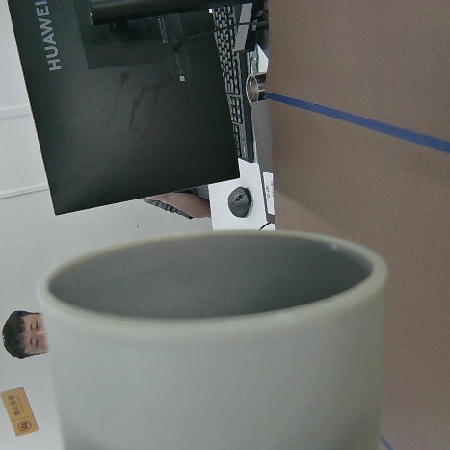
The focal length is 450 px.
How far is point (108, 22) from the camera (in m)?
0.644
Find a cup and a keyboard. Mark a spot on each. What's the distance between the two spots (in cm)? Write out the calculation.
Cup: at (221, 346), depth ~ 8.2 cm
Keyboard: at (233, 62), depth ~ 95.6 cm
Offset across the image ~ 39.5 cm
Depth offset = 95.6 - 8.2 = 87.4 cm
Straight-line distance = sqrt(offset across the image**2 + depth offset**2) = sqrt(39.5**2 + 87.4**2) = 95.9 cm
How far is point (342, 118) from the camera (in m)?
0.504
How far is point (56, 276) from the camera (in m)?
0.123
